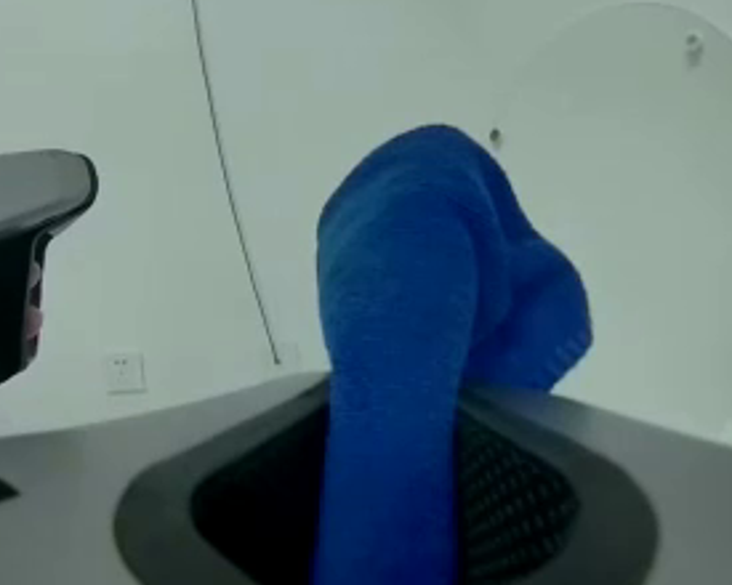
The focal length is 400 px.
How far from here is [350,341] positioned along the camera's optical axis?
94mm

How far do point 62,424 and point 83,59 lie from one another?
0.851m

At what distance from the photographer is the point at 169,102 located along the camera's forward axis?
2.675 ft

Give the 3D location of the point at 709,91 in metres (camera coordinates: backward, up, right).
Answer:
(-0.217, 0.136, 0.264)

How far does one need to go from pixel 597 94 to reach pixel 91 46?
108.4 centimetres

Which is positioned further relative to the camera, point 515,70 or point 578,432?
point 515,70

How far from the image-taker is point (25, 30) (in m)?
0.699

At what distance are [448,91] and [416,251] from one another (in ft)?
3.477

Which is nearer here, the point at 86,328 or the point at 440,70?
the point at 86,328

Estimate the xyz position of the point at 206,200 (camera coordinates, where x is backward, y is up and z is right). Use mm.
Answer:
(-859, 194, -363)

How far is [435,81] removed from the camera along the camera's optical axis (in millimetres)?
973

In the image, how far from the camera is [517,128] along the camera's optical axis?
415 millimetres

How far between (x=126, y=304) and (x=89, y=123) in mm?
426

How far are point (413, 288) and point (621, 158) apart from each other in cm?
33.0

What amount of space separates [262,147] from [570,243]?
73.6 centimetres

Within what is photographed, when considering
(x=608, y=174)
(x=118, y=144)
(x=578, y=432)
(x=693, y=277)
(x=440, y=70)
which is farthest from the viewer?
(x=440, y=70)

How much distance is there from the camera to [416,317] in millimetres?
94

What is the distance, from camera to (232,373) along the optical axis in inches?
35.57

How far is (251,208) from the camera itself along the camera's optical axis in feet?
2.903

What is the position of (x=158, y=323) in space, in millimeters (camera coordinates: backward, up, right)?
(-857, -83, -454)

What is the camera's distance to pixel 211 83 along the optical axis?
32.84 inches

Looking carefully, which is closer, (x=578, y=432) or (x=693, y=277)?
(x=578, y=432)

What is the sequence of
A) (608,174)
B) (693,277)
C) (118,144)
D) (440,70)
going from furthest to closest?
(440,70)
(118,144)
(608,174)
(693,277)
